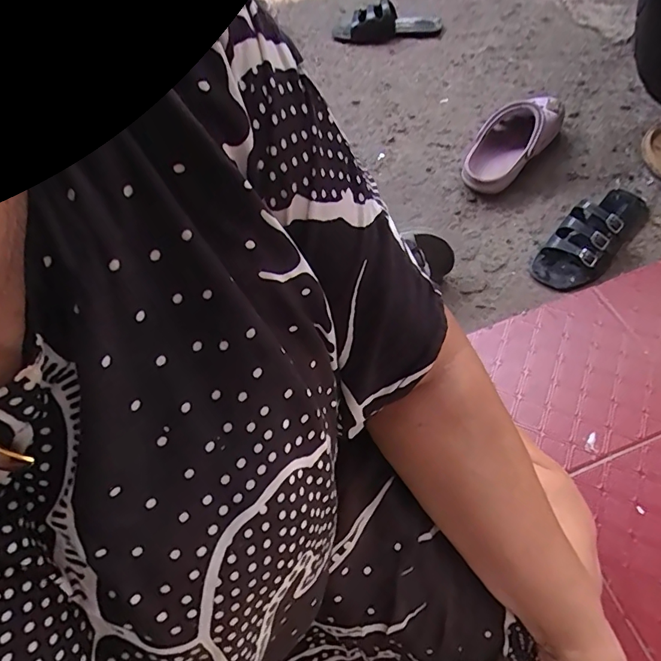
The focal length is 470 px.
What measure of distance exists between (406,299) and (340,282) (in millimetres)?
54

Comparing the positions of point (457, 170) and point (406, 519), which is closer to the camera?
point (406, 519)

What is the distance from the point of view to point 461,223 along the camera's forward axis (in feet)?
2.381

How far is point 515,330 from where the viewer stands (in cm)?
59.5

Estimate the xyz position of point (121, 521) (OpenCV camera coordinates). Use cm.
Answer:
(-8.2, 7.5, 18.5)

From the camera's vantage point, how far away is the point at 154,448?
0.619 ft

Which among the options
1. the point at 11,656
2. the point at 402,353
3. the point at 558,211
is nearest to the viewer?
the point at 11,656

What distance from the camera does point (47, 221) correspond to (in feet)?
0.516

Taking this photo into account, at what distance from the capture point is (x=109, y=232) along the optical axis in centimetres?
16.4

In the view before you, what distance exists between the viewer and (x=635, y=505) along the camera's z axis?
497 millimetres

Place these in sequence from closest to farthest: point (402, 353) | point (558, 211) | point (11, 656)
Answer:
1. point (11, 656)
2. point (402, 353)
3. point (558, 211)

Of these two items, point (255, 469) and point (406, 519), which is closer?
point (255, 469)

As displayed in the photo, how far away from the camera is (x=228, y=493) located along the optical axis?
0.650 feet

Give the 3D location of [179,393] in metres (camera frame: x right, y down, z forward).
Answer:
(-0.061, 0.025, 0.189)

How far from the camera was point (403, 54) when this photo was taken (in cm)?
91.7

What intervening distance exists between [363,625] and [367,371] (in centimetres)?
19.8

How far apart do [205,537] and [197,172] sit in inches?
5.79

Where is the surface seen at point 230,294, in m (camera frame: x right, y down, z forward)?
(-0.040, -0.014, 0.186)

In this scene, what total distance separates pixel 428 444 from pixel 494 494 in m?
0.052

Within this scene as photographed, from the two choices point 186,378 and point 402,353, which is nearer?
point 186,378

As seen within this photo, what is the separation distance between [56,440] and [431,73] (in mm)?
926

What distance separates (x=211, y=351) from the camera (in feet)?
0.626
